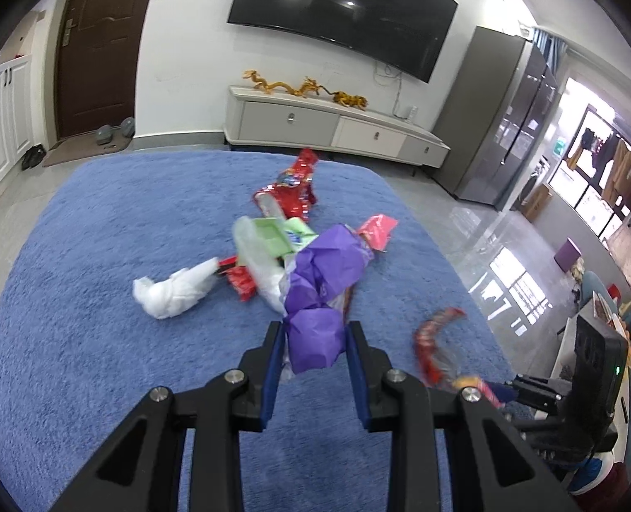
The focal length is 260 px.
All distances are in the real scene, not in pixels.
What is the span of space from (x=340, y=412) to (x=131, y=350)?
165 millimetres

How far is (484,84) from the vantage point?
1.415m

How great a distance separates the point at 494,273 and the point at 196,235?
168.0 cm

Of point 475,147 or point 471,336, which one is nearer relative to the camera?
point 471,336

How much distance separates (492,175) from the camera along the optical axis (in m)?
1.921

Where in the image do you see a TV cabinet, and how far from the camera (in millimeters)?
(336,128), 1432 millimeters

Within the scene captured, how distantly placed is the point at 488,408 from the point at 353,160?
1.951 meters

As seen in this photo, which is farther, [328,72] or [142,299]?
[328,72]

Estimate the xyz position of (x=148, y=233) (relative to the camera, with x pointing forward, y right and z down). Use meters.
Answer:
(0.229, -0.178, -0.025)

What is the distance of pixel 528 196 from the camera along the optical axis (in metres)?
2.707

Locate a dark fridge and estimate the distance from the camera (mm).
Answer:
[497,120], 1438 mm

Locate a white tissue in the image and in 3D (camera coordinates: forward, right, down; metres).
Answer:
(170,291), at (0.166, -0.108, 0.026)

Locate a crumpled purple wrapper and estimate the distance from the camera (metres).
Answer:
(323, 273), 0.112 metres

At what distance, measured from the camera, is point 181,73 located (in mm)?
1032

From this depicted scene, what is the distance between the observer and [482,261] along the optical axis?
1382 mm

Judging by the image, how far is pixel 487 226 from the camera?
186.2 centimetres

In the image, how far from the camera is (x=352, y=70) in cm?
140.2

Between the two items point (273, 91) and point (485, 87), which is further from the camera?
point (485, 87)

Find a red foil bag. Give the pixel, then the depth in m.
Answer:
(292, 190), 0.276 m

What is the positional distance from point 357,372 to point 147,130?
69.32 inches

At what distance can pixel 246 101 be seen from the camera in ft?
3.606

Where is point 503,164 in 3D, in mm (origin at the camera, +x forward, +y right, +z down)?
(1848, 1815, -901)
